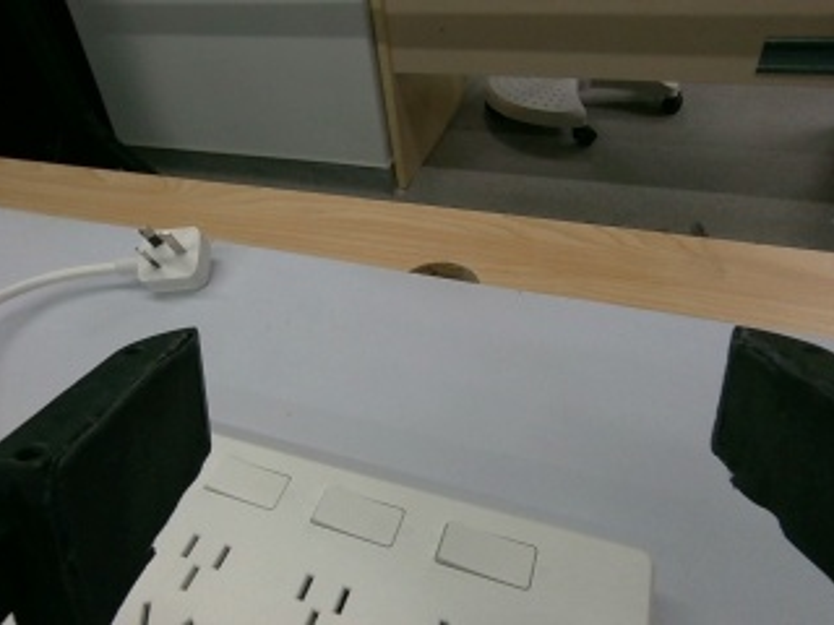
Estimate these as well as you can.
Measured from the camera, the farther of the power strip and the plug is the plug.
The real width of the plug is roughly 3.6 cm.
